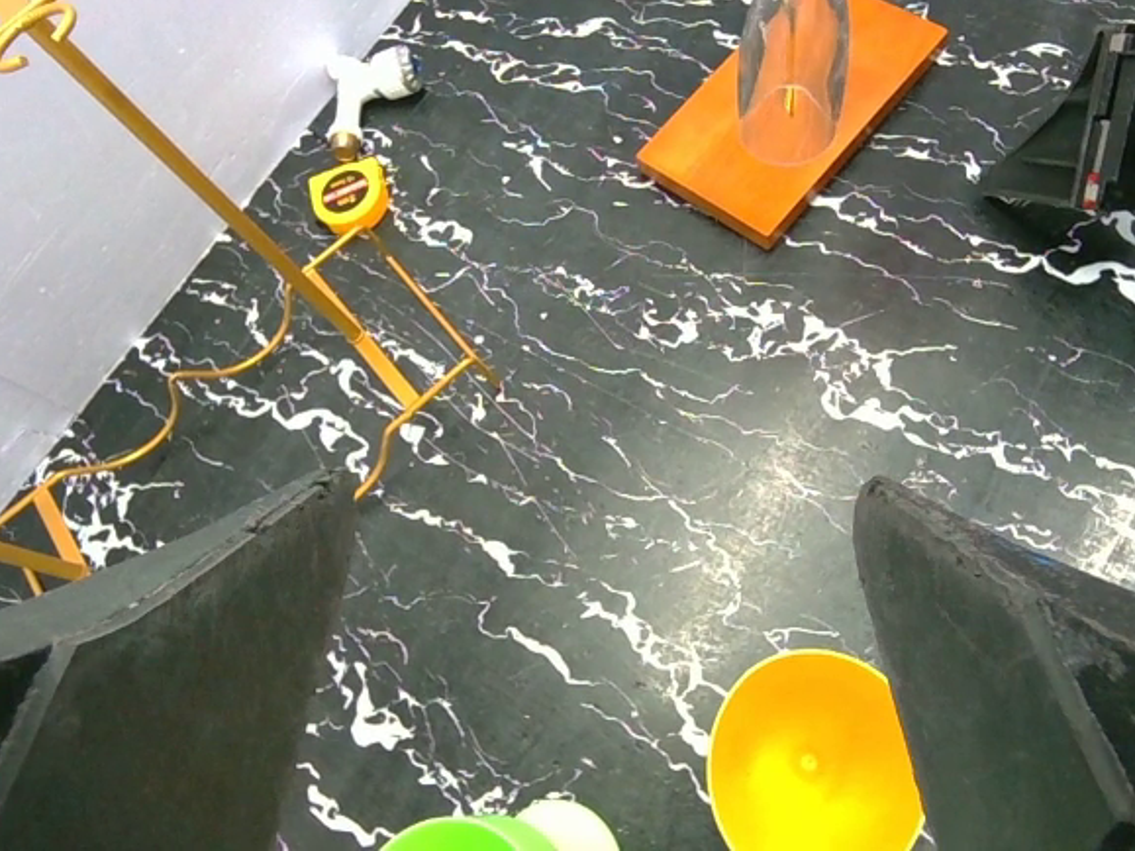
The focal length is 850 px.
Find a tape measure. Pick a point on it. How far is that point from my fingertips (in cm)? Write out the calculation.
Where the fingertips would meet: at (600, 489), depth ~ 14.9 cm
Tape measure: at (349, 189), depth ~ 65.5 cm
Ahead = object depth - fingertip depth = 65.5 - 14.9 = 50.6 cm
Right of the fingertips ~ -20.2 cm
Down from the fingertips ~ -17.2 cm
Straight-line distance = sqrt(ahead**2 + right**2 + down**2) = sqrt(50.6**2 + (-20.2)**2 + (-17.2)**2) = 57.1 cm
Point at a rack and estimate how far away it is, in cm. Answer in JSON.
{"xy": [38, 16], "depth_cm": 29.4}
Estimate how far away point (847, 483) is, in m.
0.514
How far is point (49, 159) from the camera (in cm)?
55.5
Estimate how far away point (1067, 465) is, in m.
0.493
